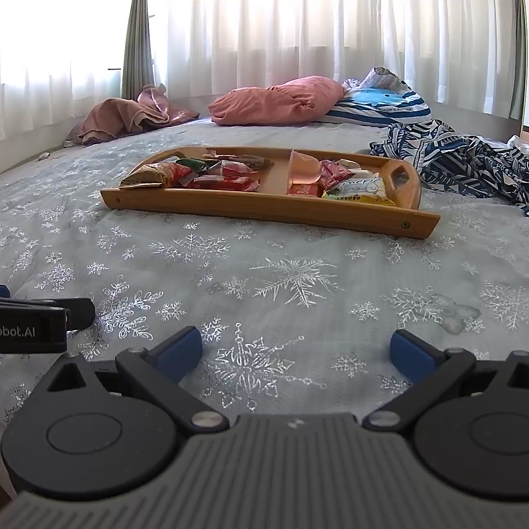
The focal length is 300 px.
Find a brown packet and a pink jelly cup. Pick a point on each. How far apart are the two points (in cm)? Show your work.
Brown packet: at (146, 177), depth ≈ 30.8 cm
Pink jelly cup: at (305, 167), depth ≈ 33.0 cm
Difference across the image ≈ 18.2 cm
Depth difference = 33.0 - 30.8 = 2.2 cm
Distance = √(difference across the image² + depth difference²) = √(18.2² + 2.2²) = 18.3 cm
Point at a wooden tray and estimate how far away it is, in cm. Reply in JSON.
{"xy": [260, 208], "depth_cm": 28.4}
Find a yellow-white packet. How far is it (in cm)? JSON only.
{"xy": [360, 189], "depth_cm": 30.7}
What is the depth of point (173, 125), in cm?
130.7
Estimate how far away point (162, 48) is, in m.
1.42
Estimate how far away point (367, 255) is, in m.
0.24
